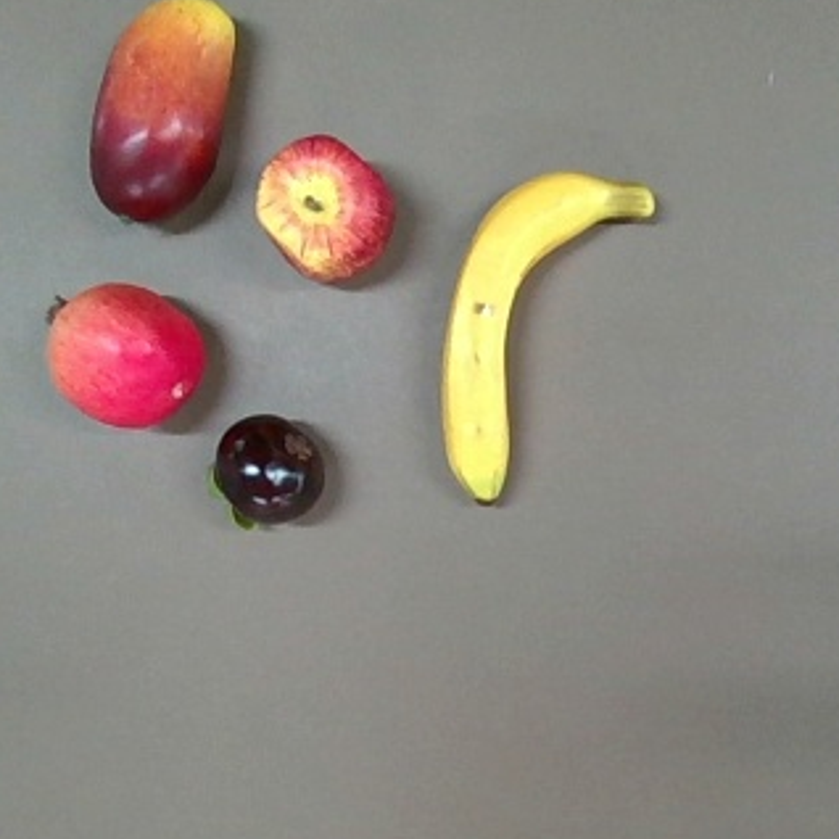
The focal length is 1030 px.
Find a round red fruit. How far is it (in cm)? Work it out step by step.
Position in the image: (127, 354)
Opposite edges: (93, 419), (155, 294)
Size in pixels = sqrt((155 - 93)^2 + (419 - 294)^2) = 140 px
Real size ≈ 7.5 cm
Depth = focal length * real size / size in pixels = 1030 * 7.5 / 140 = 55.2 cm
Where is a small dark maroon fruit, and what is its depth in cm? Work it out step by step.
Position in the image: (267, 468)
Opposite edges: (215, 469), (323, 469)
Size in pixels = 323 - 215 = 108 px
Real size ≈ 5.8 cm
Depth = focal length * real size / size in pixels = 1030 * 5.8 / 108 = 55.3 cm
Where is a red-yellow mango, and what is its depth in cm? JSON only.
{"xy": [159, 109], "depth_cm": 52.4}
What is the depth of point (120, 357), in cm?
53.1
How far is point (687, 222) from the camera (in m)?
0.572
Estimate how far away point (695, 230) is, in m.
0.572
